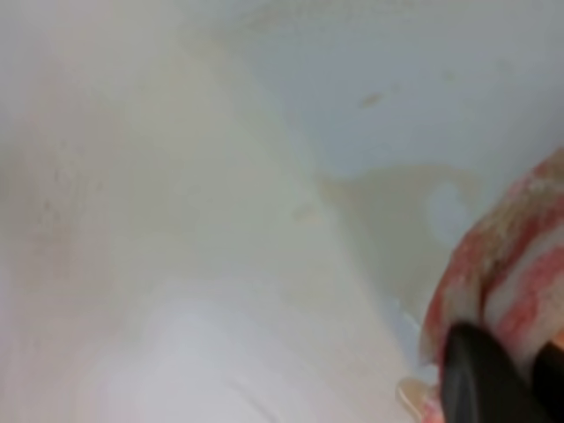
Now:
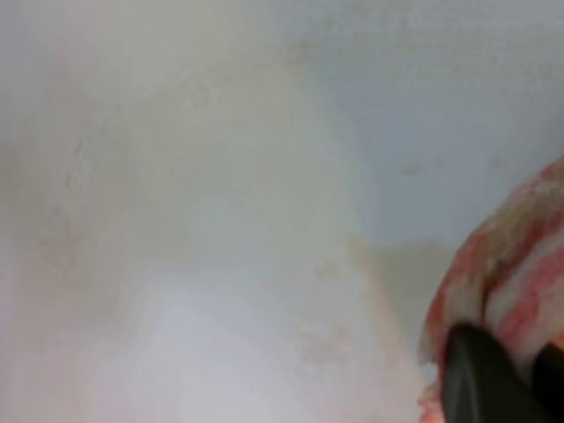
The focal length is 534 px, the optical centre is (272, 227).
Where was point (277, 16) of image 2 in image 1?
out of view
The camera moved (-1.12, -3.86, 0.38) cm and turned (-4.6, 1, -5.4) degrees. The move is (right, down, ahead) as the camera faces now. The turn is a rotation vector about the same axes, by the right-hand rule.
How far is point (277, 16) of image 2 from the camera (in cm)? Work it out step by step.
Match in image 1: out of view, so can't triangulate
Depth by eye ≈ 18.9 cm
